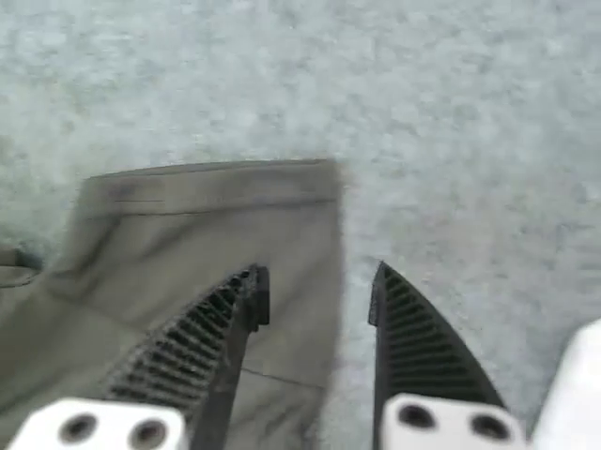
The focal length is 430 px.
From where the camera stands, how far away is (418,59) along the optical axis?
0.190 m

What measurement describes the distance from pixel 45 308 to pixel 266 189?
0.117 metres

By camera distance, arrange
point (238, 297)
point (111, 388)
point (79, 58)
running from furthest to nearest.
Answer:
point (79, 58)
point (238, 297)
point (111, 388)

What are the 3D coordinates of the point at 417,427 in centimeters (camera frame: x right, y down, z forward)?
(2.1, 3.6, 7.4)

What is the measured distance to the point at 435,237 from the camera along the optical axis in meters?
0.198

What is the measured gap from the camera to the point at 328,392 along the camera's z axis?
0.671 feet

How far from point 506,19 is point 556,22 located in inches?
0.89

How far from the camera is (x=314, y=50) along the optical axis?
0.189 m

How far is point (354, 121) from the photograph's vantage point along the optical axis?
0.192 meters

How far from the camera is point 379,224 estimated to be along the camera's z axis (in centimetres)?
19.7

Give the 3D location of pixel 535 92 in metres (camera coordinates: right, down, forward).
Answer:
(0.108, -0.057, 0.192)

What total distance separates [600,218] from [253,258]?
0.530ft

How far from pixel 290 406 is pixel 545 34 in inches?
8.12

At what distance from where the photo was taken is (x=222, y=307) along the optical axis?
111 mm

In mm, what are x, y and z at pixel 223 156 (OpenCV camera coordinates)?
(-33, -29, 193)

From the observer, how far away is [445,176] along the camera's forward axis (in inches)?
7.68

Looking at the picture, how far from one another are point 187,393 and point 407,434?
0.135 ft

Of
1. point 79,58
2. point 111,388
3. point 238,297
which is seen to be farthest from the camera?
point 79,58

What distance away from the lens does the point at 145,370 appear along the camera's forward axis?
0.286 feet

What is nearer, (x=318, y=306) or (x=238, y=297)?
(x=238, y=297)

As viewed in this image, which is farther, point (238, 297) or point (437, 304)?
point (437, 304)
